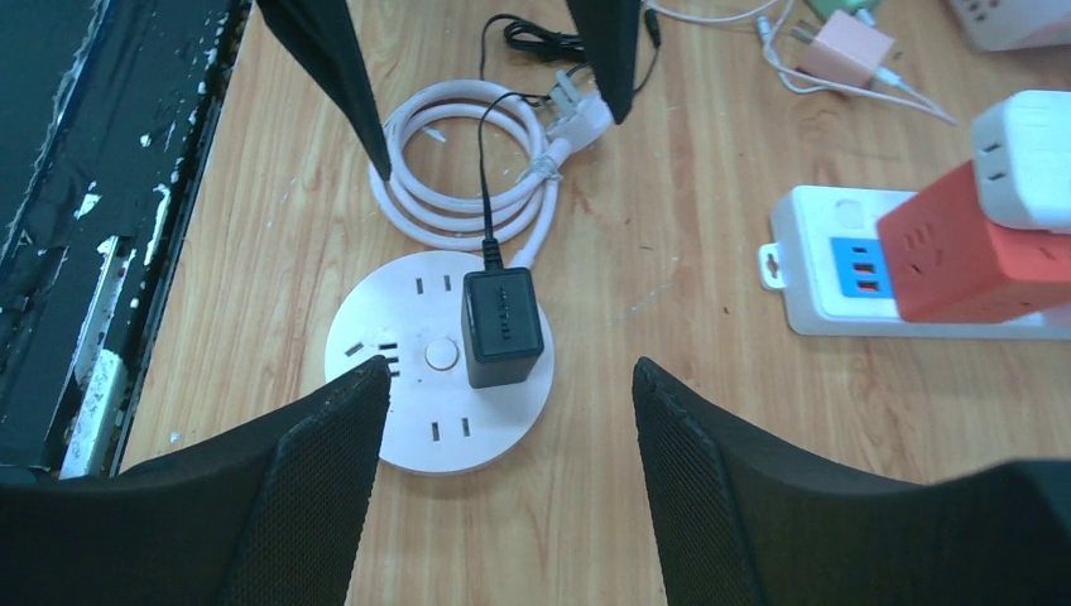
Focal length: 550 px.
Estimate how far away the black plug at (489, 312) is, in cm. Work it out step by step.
True size ≈ 2.7 cm
Endpoints: (462, 316), (536, 306)
Size in the image = sqrt((536 - 462)^2 + (316 - 306)^2) = 75 px
Depth = focal length * true size / size in the image = 550 * 2.7 / 75 = 19.8 cm
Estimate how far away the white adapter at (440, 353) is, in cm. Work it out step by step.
True size ≈ 10.1 cm
Endpoints: (380, 266), (507, 450)
Size in the image = sqrt((507 - 380)^2 + (450 - 266)^2) = 224 px
Depth = focal length * true size / size in the image = 550 * 10.1 / 224 = 24.8 cm
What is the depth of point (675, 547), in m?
0.102
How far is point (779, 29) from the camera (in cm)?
37.5
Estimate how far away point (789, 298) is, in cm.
29.5
